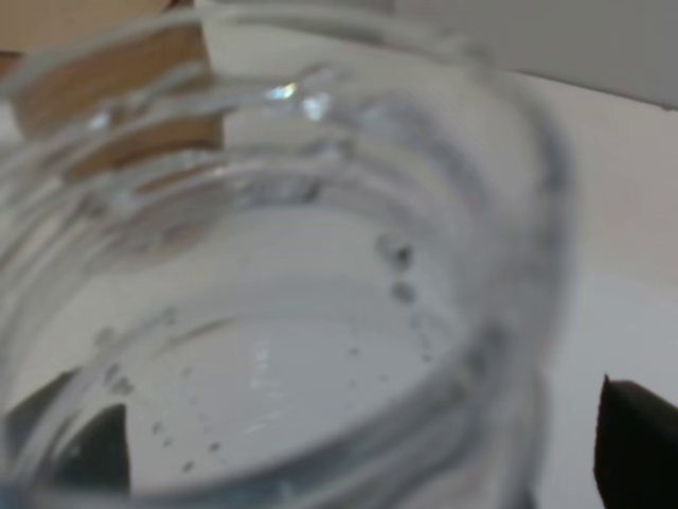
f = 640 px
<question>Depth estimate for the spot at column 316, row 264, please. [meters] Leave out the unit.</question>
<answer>0.248</answer>
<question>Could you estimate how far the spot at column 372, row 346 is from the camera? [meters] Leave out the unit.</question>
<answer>0.224</answer>
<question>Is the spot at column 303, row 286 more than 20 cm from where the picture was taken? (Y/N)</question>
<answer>Y</answer>
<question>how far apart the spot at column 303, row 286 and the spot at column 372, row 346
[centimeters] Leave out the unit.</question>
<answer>3.6</answer>
